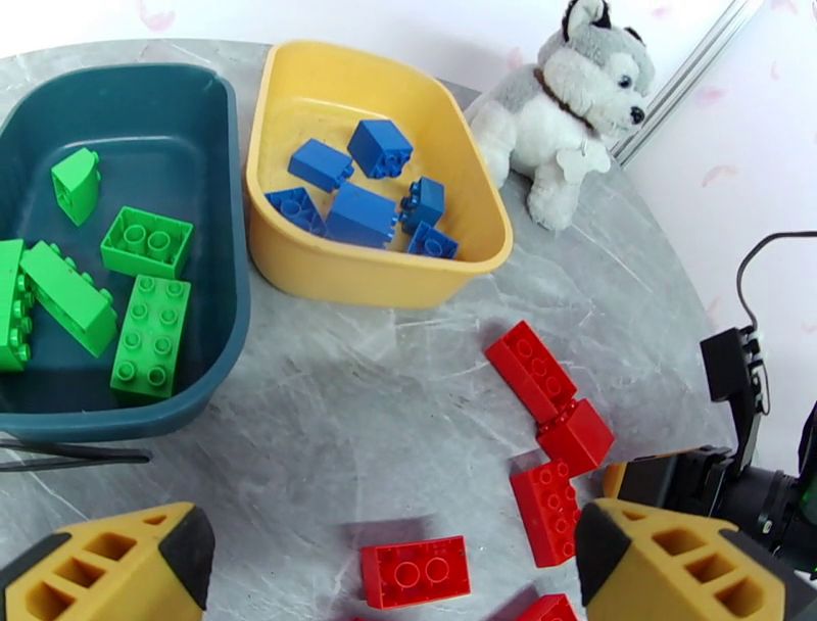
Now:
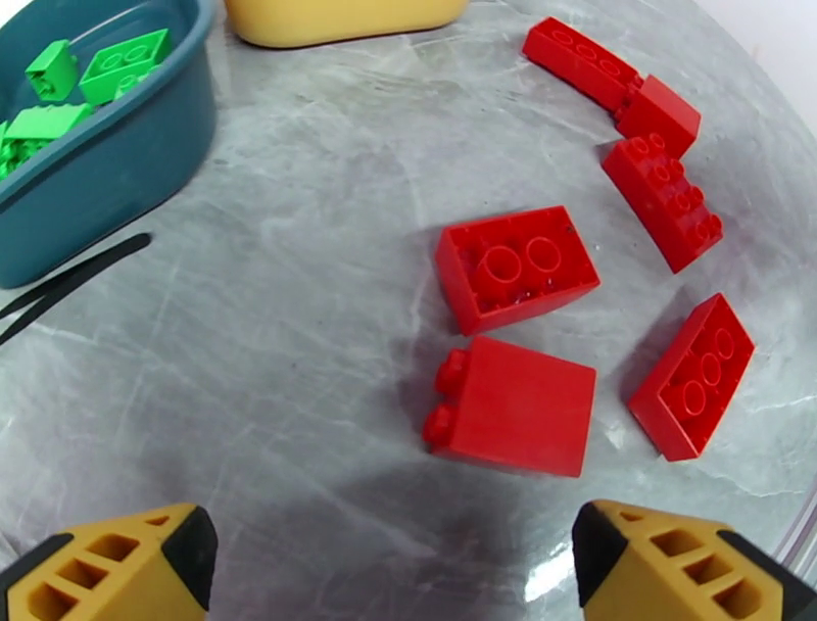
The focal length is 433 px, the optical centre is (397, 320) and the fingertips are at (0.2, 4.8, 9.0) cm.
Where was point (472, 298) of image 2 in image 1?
[380, 595]
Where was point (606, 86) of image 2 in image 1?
[541, 405]
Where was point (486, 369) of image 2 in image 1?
out of view
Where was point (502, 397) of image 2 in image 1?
out of view
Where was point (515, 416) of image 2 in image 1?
out of view
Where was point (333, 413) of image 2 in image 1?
out of view
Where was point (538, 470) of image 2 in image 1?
out of view
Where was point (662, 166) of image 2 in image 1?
[556, 496]
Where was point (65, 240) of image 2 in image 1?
[74, 427]
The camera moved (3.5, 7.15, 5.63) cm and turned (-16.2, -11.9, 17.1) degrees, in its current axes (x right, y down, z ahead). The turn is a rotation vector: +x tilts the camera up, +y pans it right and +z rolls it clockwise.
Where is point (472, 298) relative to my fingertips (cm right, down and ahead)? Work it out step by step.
Same point in image 1: (380, 595)
Lens distortion: too large to triangulate
Estimated depth ≈ 12.5 cm
Right of the camera = (x − centre x) × depth / focal length = (472 − 397) × 12.5 / 433 = 2.2 cm
Down from the camera = (y − centre y) × depth / focal length = (298 − 320) × 12.5 / 433 = -0.6 cm
Offset = (right, down, depth) − fingertips = (2.2, -0.6, 12.5) − (0.2, 4.8, 9.0) = (2.0, -5.4, 3.5) cm
Is that point where the fingertips would close? no
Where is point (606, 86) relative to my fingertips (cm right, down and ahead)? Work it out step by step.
Same point in image 1: (541, 405)
Lens distortion: too large to triangulate
Estimated depth ≈ 18.2 cm
Right of the camera ≈ 11.1 cm
Down from the camera ≈ -12.5 cm
Offset = (right, down, depth) − fingertips = (11.1, -12.5, 18.2) − (0.2, 4.8, 9.0) = (10.9, -17.3, 9.2) cm
Is that point where the fingertips would close? no
